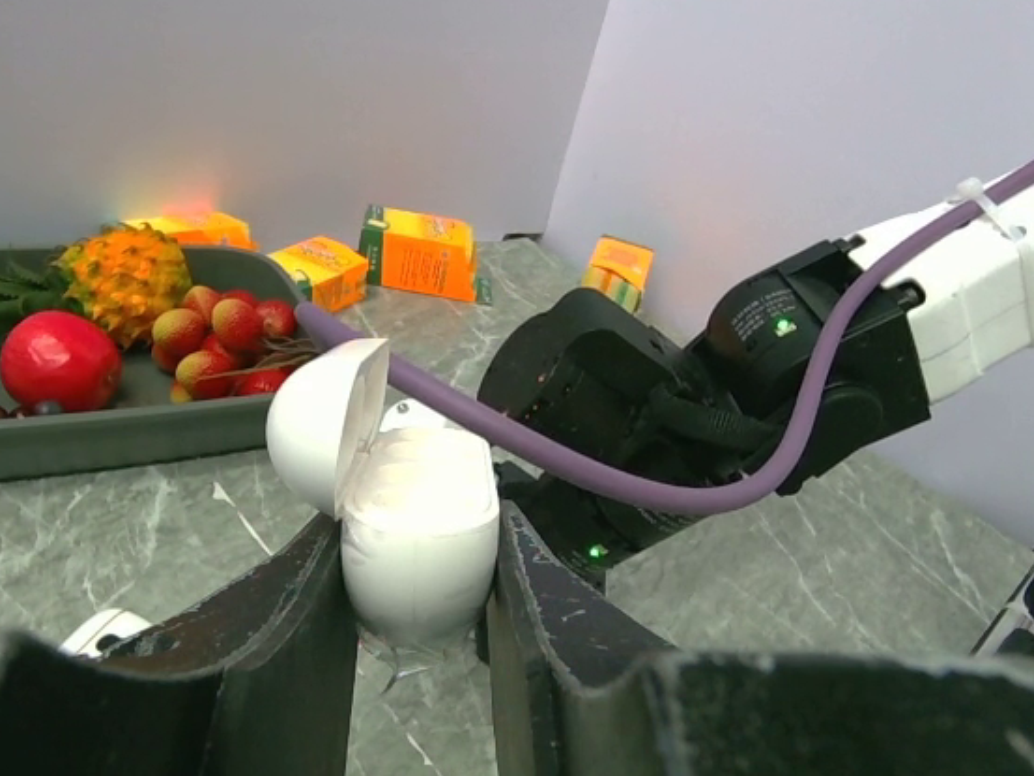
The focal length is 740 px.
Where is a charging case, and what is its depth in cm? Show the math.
Location: (410, 490)
Edges: (324, 353), (474, 623)
Size in the image = √((474 - 324)² + (623 - 353)²) = 309 px
True size ≈ 4.7 cm
Distance = focal length × true size / size in the image = 740 × 4.7 / 309 = 11.3 cm
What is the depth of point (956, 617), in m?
0.581
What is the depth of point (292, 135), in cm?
77.2
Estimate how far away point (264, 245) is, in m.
0.834
